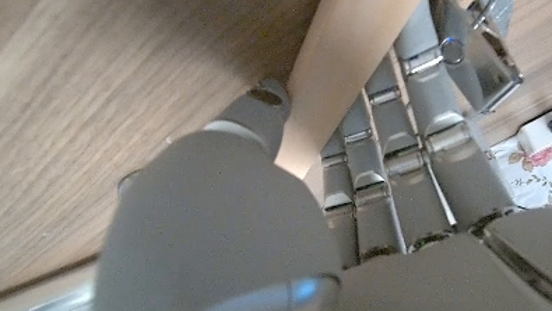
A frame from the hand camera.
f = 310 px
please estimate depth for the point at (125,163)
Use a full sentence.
From the viewpoint of this photo, the point at (125,163) is 0.162 metres away.

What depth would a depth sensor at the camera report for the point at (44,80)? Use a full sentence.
The image puts the point at (44,80) at a depth of 0.108 metres.

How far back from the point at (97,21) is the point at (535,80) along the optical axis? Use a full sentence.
The distance from the camera to the point at (535,80) exceeds that to the point at (97,21) by 0.117 metres.

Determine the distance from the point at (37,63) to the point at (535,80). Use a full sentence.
A straight line from the point at (37,63) to the point at (535,80) would be 0.288 metres long.

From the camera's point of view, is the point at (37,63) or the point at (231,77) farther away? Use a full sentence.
Depth comparison of the point at (231,77) and the point at (37,63): the farther is the point at (231,77).

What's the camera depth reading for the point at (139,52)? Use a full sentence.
As far as I can tell, the point at (139,52) is 0.106 metres from the camera.

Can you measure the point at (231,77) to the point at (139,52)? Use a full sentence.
The distance separating the point at (231,77) and the point at (139,52) is roughly 0.032 metres.

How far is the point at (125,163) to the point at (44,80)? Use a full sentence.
As the crow flies, the point at (125,163) to the point at (44,80) is 0.059 metres.

